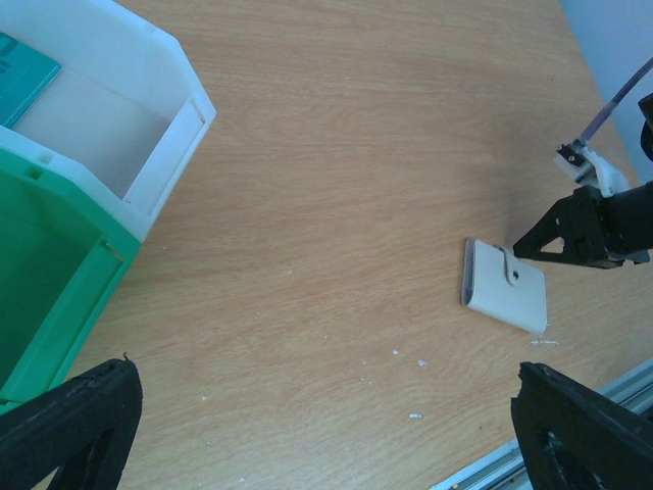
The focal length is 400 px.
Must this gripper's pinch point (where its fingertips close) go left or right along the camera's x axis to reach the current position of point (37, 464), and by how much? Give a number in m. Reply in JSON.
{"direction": "left", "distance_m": 0.046}

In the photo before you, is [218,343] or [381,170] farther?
[381,170]

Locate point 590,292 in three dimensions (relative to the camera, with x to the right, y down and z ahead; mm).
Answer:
(338, 64, 501)

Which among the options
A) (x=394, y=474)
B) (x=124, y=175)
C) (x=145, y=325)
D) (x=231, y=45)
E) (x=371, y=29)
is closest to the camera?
(x=145, y=325)

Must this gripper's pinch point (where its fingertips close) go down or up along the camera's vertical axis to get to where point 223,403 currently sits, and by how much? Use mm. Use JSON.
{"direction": "down", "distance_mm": 80}

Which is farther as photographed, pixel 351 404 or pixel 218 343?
pixel 351 404

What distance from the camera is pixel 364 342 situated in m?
0.341

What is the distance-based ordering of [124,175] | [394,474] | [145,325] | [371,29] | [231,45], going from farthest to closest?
[371,29] > [231,45] > [394,474] > [124,175] > [145,325]

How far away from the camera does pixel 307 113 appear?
1.277ft

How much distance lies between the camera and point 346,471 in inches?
11.90

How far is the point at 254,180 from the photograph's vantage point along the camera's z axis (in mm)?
343

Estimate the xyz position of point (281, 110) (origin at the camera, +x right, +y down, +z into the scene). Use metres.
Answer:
(-0.040, -0.124, 0.377)

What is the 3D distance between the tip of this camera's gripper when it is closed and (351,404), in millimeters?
245

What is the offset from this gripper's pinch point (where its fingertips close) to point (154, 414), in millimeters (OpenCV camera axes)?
(-111, 79, 164)

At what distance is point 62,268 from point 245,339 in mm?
131

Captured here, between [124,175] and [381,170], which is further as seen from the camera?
[381,170]

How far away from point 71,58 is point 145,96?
5.6cm

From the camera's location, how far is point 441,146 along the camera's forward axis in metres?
0.460

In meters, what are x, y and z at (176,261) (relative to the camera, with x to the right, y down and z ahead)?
(-0.109, 0.015, 0.294)

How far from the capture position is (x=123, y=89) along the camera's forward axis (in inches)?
11.96

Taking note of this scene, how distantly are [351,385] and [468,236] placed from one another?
0.213 m

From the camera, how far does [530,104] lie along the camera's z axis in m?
0.571

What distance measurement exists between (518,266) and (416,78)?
0.250 metres

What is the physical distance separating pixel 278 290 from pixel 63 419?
25.4cm

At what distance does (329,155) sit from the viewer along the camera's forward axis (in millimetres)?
385

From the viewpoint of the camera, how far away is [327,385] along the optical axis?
31.6 centimetres

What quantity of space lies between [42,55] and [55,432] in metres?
0.322
